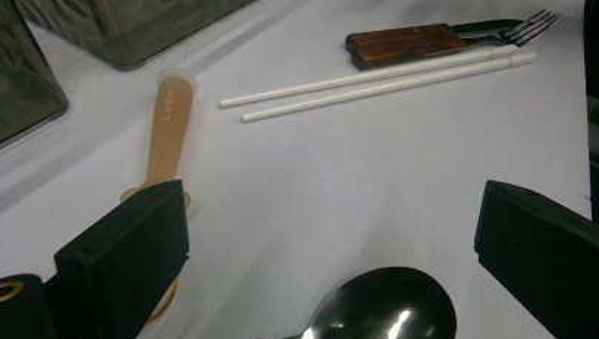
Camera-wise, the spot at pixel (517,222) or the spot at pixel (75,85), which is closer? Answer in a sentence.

The spot at pixel (517,222) is the nearer one.

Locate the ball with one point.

I can't answer that: there isn't a ball in the photo.

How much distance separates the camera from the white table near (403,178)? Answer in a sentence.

It's roughly 169 millimetres from the lens.

